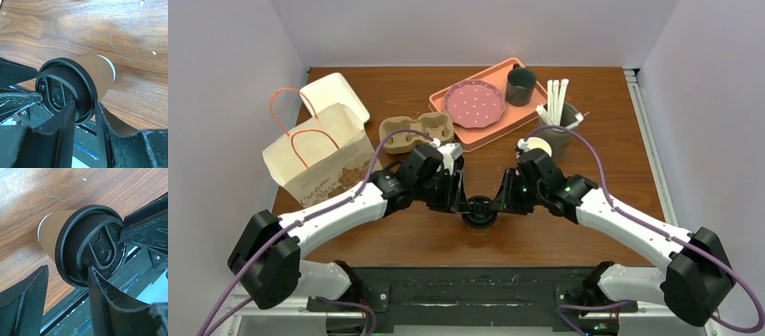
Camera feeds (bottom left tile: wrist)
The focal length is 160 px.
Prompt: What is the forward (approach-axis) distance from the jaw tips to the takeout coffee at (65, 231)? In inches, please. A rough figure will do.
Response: 1 inch

